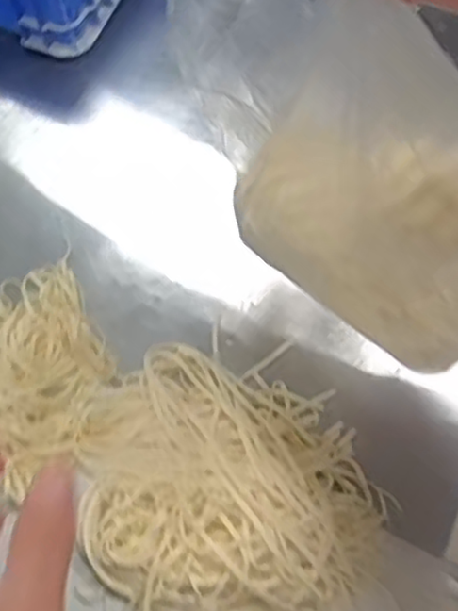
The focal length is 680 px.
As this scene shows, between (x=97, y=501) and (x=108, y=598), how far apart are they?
68 millimetres

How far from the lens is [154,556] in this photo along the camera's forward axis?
48.9cm

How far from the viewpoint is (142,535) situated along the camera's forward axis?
49.4 cm

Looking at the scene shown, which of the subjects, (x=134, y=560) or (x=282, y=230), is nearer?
(x=282, y=230)

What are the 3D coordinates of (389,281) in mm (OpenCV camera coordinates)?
(77, -12, 329)

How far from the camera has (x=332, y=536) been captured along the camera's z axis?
0.494 m

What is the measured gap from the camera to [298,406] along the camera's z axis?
21.71 inches

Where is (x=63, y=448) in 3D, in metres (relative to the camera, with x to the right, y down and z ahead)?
(-0.126, 0.108, 0.521)

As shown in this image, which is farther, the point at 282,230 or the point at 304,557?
the point at 304,557

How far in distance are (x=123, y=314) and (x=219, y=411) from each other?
124 mm

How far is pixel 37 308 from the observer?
0.566 m

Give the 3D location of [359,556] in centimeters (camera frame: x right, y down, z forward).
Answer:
(9.3, 17.9, 50.0)

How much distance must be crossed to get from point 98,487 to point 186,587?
3.68 inches

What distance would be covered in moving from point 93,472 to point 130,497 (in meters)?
0.039

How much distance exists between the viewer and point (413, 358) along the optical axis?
0.337 m

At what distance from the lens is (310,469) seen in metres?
0.521

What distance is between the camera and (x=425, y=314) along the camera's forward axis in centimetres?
32.4

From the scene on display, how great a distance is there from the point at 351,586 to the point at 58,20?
0.559m

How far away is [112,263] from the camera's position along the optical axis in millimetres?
602

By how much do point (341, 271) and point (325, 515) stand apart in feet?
0.744
